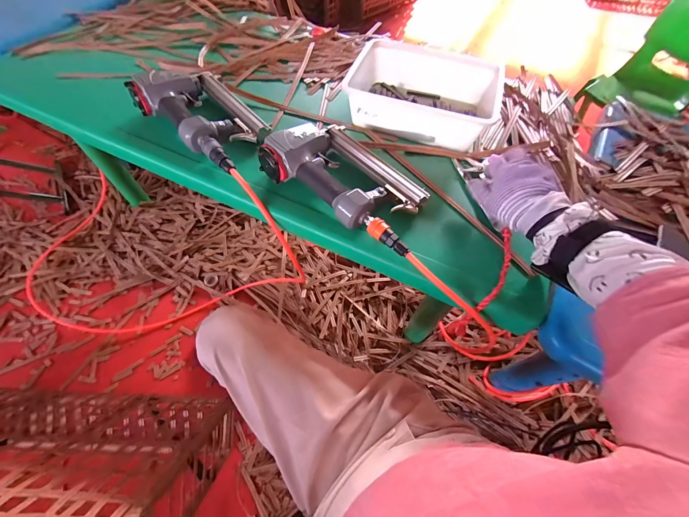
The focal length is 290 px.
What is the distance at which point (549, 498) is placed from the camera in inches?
5.79

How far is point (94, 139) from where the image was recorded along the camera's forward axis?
0.543 metres

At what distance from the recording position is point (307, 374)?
389 millimetres

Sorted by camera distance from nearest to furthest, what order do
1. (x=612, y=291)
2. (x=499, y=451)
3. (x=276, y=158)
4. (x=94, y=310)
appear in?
1. (x=499, y=451)
2. (x=612, y=291)
3. (x=276, y=158)
4. (x=94, y=310)

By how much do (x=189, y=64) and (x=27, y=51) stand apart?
0.391 metres

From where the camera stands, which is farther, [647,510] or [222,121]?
[222,121]

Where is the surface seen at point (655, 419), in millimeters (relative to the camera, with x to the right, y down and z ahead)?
(175, 91, 163)

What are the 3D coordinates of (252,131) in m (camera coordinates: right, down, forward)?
(-0.162, -0.224, 0.510)

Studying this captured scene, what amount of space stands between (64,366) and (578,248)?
1.151m

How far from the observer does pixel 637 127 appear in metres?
0.568

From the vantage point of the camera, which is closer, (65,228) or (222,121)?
(222,121)

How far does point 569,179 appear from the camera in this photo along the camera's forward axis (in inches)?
19.90

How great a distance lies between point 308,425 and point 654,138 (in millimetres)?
788

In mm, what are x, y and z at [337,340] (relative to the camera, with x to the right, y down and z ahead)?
(-21, 229, 810)

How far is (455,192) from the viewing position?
0.494 m

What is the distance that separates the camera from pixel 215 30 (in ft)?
2.404

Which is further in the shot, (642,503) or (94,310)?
(94,310)

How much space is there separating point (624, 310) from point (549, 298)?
0.125 metres

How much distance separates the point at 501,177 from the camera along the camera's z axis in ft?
1.284

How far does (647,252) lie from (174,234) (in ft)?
3.638

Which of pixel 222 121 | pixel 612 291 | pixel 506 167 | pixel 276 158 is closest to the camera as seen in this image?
pixel 612 291

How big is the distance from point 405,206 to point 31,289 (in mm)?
1141

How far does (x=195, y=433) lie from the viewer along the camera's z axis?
21.36 inches
